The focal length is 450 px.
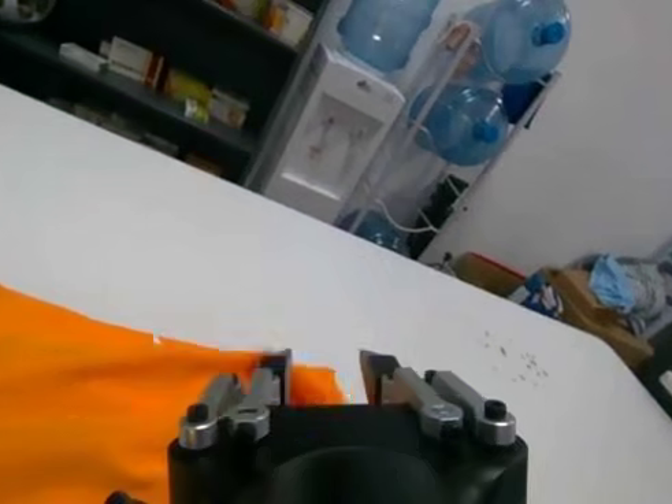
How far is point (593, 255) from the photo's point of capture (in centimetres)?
245.2

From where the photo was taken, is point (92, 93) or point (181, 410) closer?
point (181, 410)

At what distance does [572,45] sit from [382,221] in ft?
3.354

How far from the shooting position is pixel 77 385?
273 millimetres

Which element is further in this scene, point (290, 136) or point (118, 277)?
point (290, 136)

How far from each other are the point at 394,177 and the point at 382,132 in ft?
1.691

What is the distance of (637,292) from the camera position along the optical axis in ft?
7.643

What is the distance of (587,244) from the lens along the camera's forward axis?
240.7cm

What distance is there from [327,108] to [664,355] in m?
2.463

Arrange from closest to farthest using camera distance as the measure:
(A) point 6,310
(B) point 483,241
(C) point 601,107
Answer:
(A) point 6,310 < (C) point 601,107 < (B) point 483,241

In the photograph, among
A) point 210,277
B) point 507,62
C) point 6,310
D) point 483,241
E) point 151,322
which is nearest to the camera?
point 6,310

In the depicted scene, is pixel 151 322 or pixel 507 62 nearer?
pixel 151 322

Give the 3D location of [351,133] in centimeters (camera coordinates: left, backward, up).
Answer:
(-4.9, -156.2, 40.8)

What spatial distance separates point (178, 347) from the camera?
1.067 feet

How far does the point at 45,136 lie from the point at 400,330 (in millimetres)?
450

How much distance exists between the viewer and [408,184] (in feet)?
6.875

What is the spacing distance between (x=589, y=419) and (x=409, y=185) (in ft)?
5.233

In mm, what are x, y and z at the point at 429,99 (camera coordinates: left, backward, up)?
(-318, -1571, 525)

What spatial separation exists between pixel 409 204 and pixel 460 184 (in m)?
0.269

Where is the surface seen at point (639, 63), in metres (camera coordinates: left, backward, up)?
(-1.246, -1.910, 0.773)

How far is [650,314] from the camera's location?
94.02 inches

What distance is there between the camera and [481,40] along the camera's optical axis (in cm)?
152.0

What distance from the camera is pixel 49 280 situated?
33.0cm
